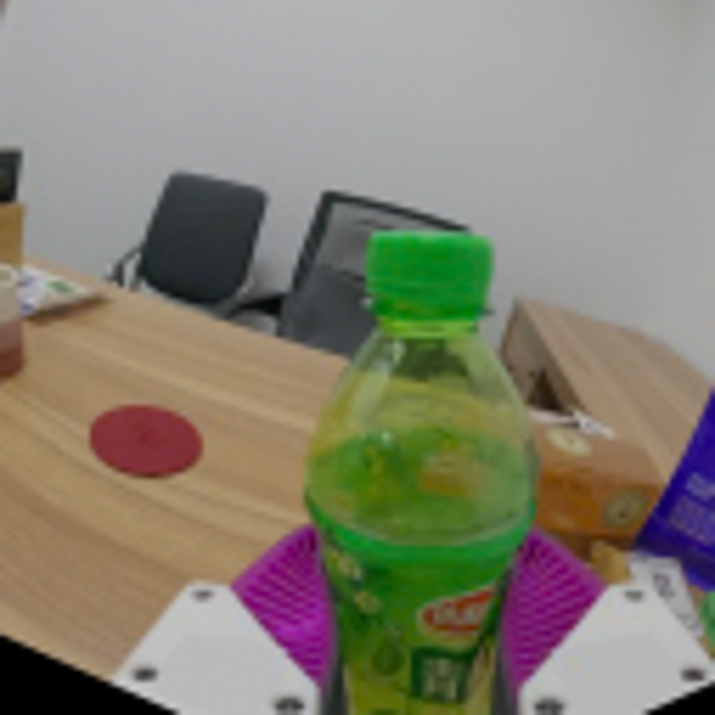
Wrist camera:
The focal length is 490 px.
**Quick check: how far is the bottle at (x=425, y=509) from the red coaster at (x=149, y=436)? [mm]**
My estimate is 309 mm.

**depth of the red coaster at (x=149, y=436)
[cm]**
Looks like 34.5 cm.

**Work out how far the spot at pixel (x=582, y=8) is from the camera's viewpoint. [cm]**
Maybe 119.8 cm.

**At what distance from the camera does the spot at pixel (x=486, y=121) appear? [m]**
Its depth is about 1.394 m.

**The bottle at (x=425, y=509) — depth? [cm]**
About 9.0 cm.

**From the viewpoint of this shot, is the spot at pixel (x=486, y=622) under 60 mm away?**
No.

